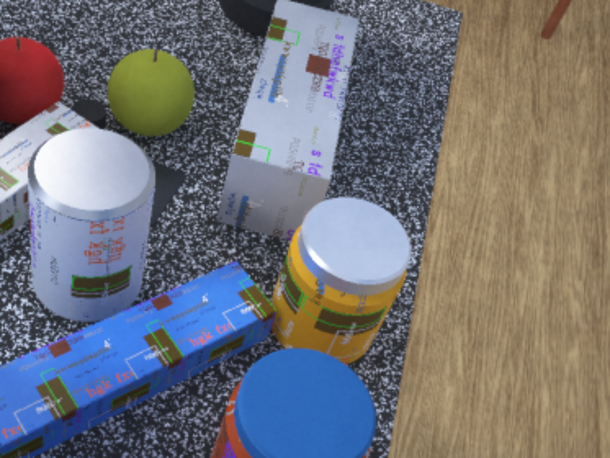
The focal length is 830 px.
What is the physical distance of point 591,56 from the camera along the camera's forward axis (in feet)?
7.136

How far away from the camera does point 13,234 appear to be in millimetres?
566

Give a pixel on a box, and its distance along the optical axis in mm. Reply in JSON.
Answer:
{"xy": [290, 121], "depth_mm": 599}

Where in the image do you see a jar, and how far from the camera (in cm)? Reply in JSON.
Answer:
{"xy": [340, 278], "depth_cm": 48.6}

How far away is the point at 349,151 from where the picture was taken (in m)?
0.701

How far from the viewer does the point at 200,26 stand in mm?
766

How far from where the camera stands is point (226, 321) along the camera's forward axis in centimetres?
52.0

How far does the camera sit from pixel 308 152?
0.582 meters

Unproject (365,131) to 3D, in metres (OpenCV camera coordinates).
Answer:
(0.051, -0.083, 0.722)

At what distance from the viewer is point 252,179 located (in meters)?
0.579

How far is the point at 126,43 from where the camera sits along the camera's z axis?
0.727 m
